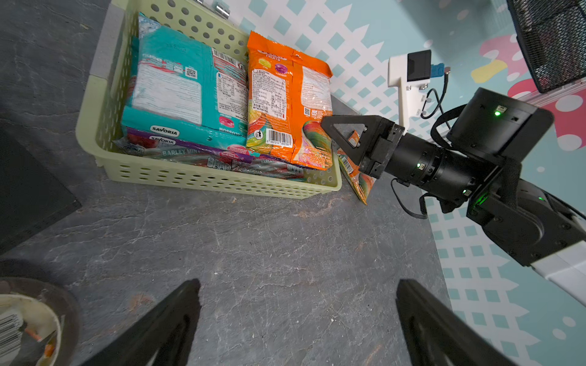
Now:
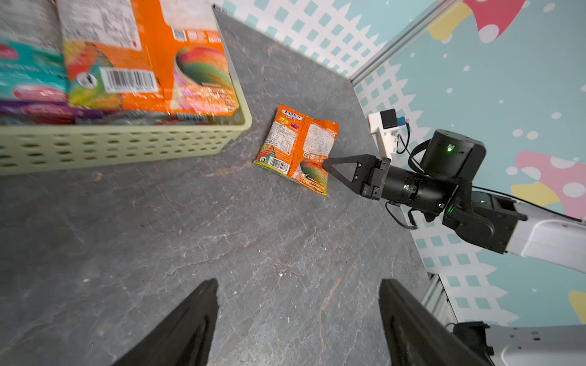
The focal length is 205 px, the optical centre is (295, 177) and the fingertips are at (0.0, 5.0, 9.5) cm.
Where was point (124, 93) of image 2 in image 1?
[275, 145]
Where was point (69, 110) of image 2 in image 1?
[238, 155]
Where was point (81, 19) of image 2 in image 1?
[262, 98]
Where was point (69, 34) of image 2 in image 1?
[255, 106]
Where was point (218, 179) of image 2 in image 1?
[300, 219]
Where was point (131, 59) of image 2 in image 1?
[280, 125]
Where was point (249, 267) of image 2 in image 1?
[310, 303]
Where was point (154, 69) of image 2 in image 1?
[292, 133]
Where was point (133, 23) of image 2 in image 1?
[285, 102]
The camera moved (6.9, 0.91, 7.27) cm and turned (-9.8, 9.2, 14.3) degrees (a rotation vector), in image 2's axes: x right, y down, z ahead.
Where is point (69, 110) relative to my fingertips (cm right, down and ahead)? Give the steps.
Same point in image 1: (238, 155)
Lens distortion: small
With the camera's turn undone = (238, 155) rotated by (9.8, -9.2, -14.3) degrees = (190, 137)
Parallax in x = 190 - 69 = 121 px
Pixels from centre = 190 - 295 = -105 px
Depth = (focal length * move right - pixels from centre * move ahead) / parallax = (205 * 6.9 - (-105) * 7.27) / 121 = (1414.5 - (-763.35)) / 121 = 2177.85 / 121 = 18.0 cm
Right of the camera: about -19.9 cm
Down from the camera: about -5.5 cm
From the fingertips = (right, down, depth) - fingertips = (-19.9, -5.5, 18.0) - (0.0, 5.0, 9.5) = (-19.9, -10.5, 8.5) cm
Between the fingers? no
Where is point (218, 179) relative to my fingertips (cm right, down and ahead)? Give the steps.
Same point in image 1: (300, 219)
Lens distortion: small
With the camera's turn undone = (300, 219) rotated by (9.8, -9.2, -14.3) degrees = (273, 185)
Parallax in x = 273 - 218 = 55 px
Pixels from centre = 273 - 295 = -22 px
Depth = (focal length * move right - pixels from centre * move ahead) / parallax = (205 * 6.9 - (-22) * 7.27) / 55 = (1414.5 - (-159.94)) / 55 = 1574.44 / 55 = 28.6 cm
Right of the camera = (x - centre x) * depth / focal length = (218 - 295) * 28.6 / 205 = -10.7 cm
Down from the camera = (y - centre y) * depth / focal length = (179 - 177) * 28.6 / 205 = 0.3 cm
From the fingertips = (right, down, depth) - fingertips = (-10.7, 0.3, 28.6) - (0.0, 5.0, 9.5) = (-10.7, -4.7, 19.1) cm
Between the fingers? no
